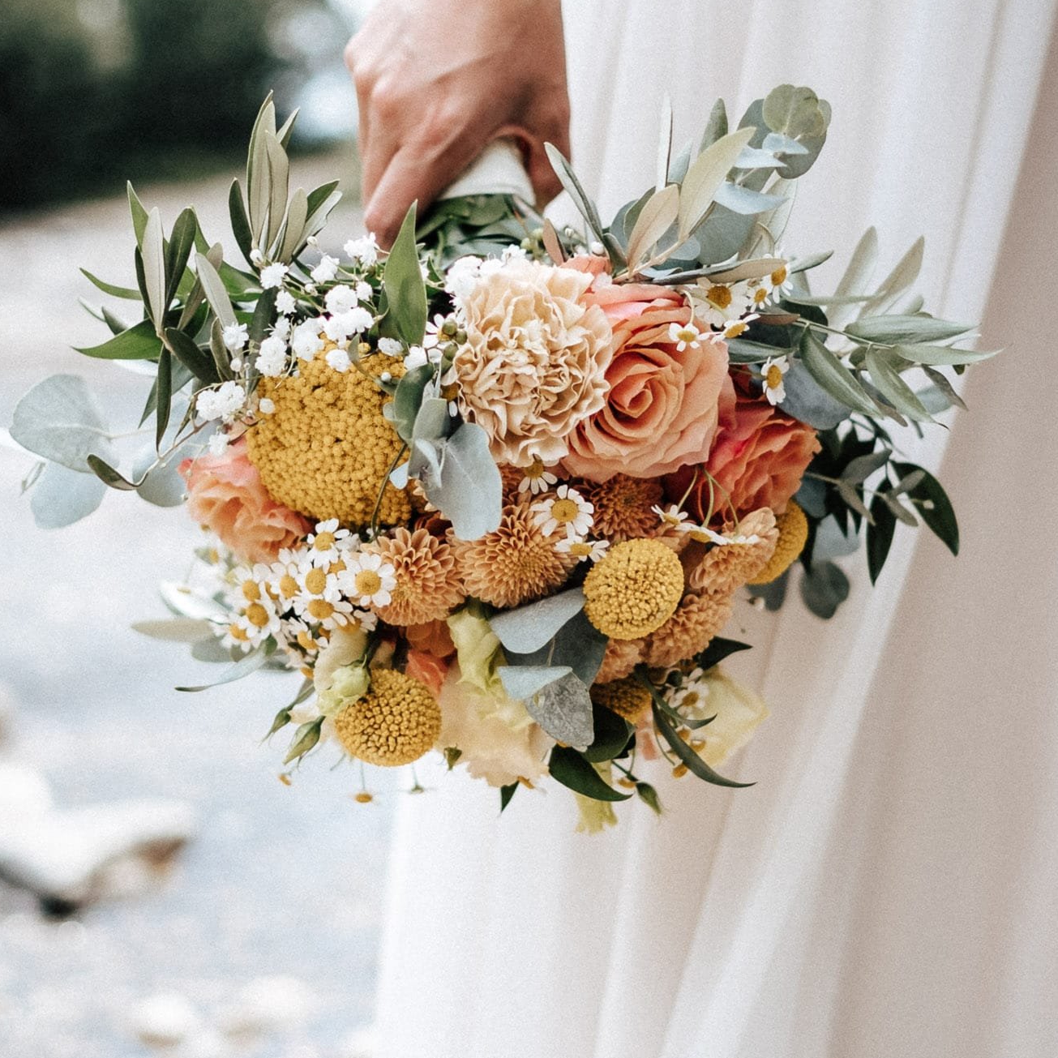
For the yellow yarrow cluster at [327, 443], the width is 7.0 cm.
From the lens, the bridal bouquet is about 86.3 cm away.
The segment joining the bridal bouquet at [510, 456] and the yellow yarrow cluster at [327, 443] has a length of 7.2 cm.
